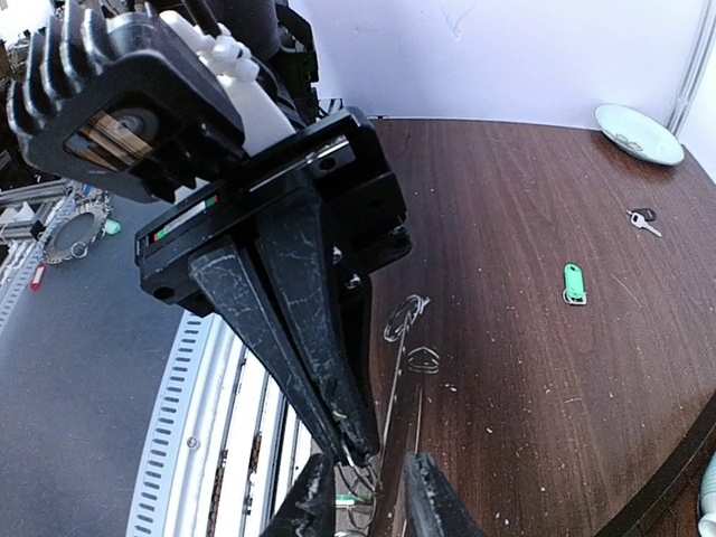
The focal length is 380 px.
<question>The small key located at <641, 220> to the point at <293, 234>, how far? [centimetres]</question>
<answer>53.0</answer>
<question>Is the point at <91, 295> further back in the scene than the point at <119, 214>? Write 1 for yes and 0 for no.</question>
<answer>0</answer>
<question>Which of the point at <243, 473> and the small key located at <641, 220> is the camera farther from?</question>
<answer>small key located at <641, 220></answer>
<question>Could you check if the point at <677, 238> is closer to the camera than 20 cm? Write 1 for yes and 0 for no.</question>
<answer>0</answer>
